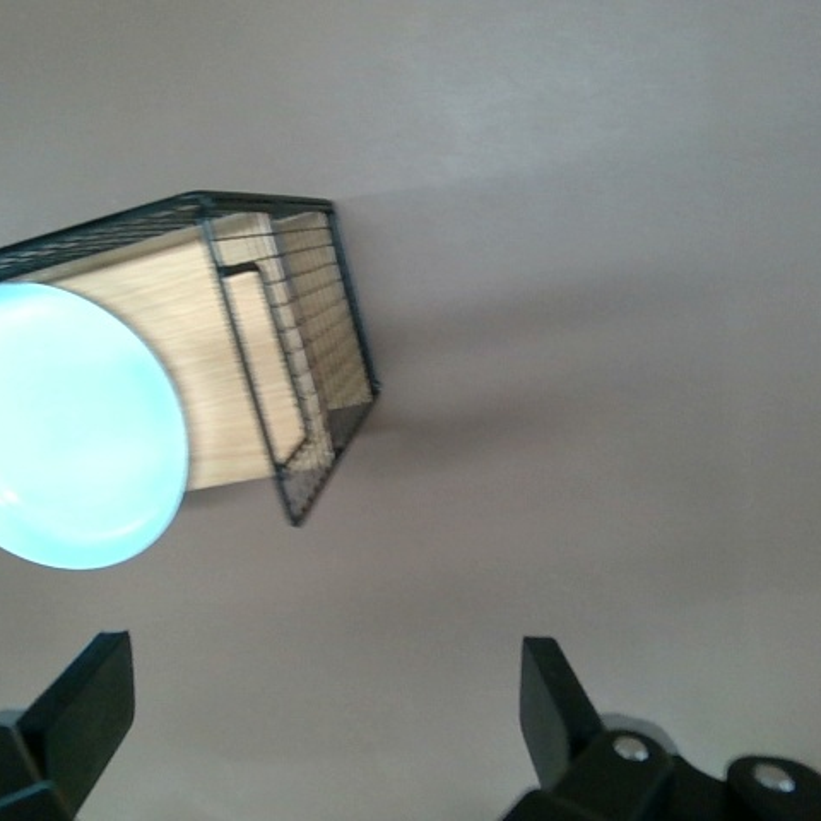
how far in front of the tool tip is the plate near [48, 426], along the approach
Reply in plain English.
The fingertips would draw level with the plate near [48, 426] after a forward move of 10.3in.
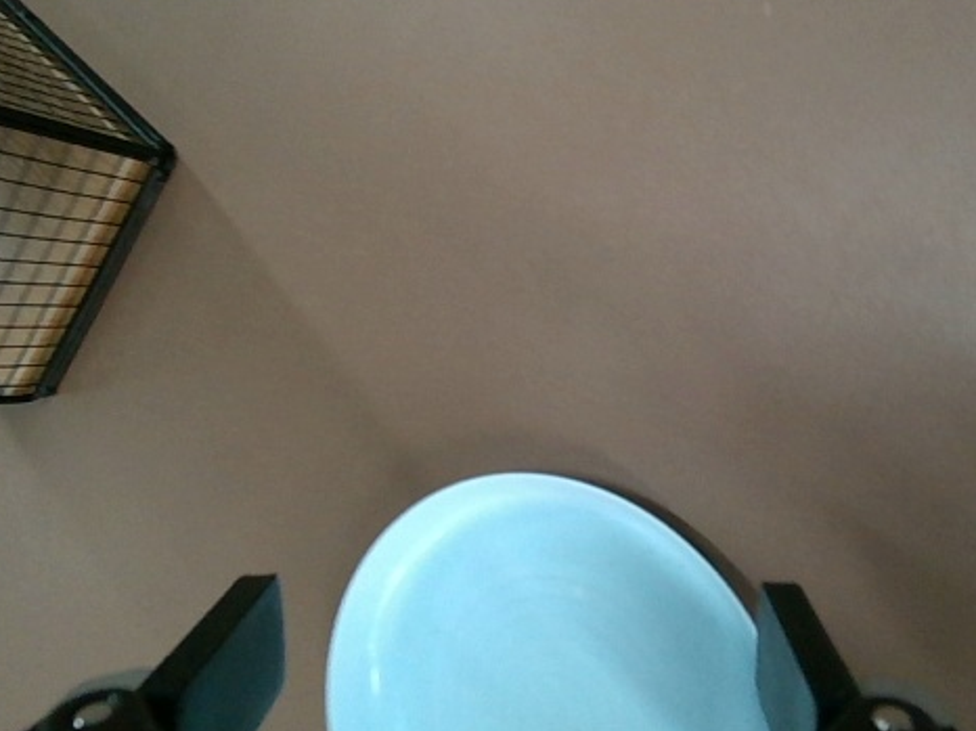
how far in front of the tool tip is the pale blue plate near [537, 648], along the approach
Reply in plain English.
The fingertips would draw level with the pale blue plate near [537, 648] after a forward move of 5.0in.
